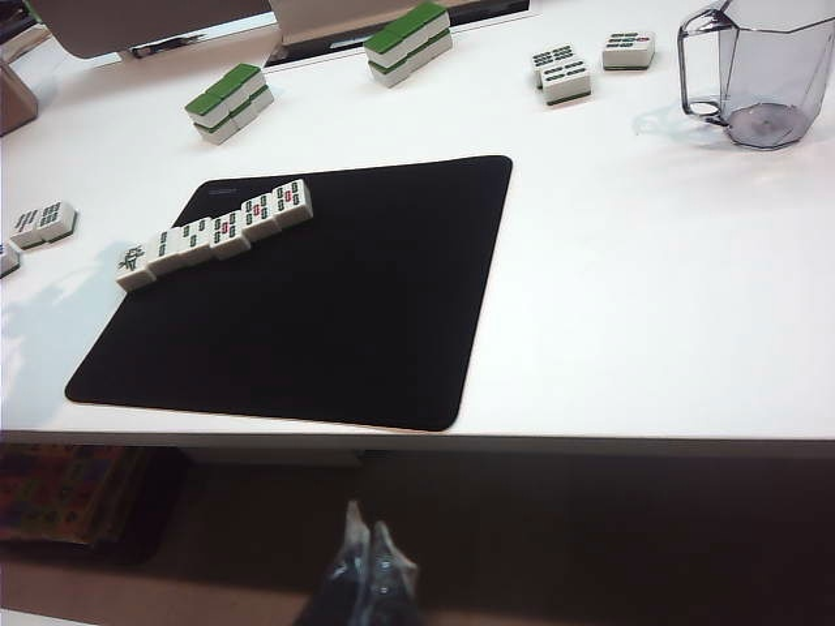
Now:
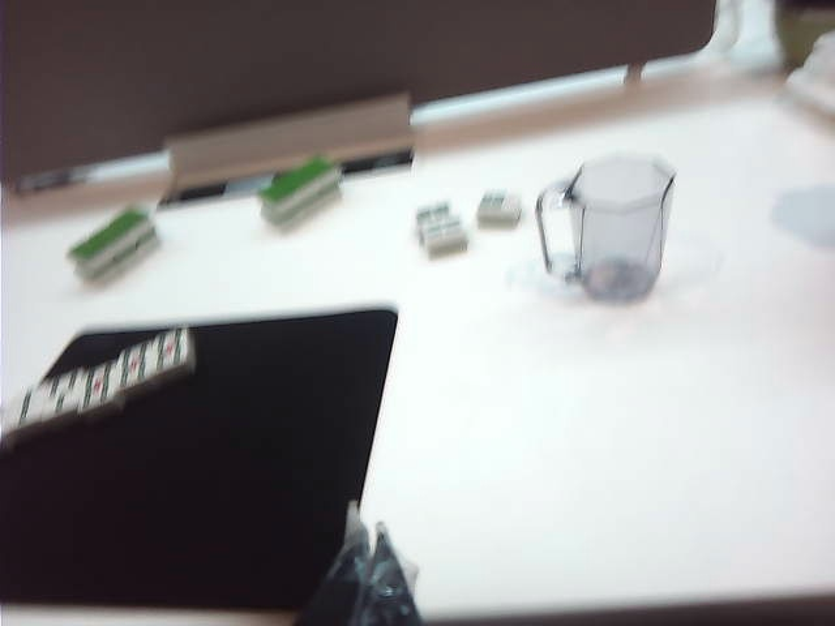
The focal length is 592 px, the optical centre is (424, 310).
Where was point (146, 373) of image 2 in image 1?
[269, 215]
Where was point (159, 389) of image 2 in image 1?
[282, 229]
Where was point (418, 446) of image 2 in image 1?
[533, 289]
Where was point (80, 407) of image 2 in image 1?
[211, 243]
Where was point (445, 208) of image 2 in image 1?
[567, 47]
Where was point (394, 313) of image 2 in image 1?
[510, 160]
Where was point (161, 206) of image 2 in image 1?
[270, 64]
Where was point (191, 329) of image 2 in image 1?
[306, 178]
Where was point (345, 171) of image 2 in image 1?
[456, 19]
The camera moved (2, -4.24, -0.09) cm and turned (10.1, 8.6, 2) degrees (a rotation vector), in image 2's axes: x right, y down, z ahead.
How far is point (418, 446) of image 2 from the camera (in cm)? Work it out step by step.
Match in image 1: (533, 289)
Lens distortion: small
Corrected for the turn = (533, 289) rotated by (-10.1, -8.6, -2) degrees = (444, 391)
Parallax in y = 391 - 446 = -55 px
Pixels from centre = 391 - 310 = 81 px
Depth = (focal length * move down - pixels from centre * move ahead) / parallax = (592 * (-4.24) - 81 * (-0.09)) / (-55) = (-2510.08 - (-7.29)) / (-55) = -2502.79 / (-55) = 45.5 cm
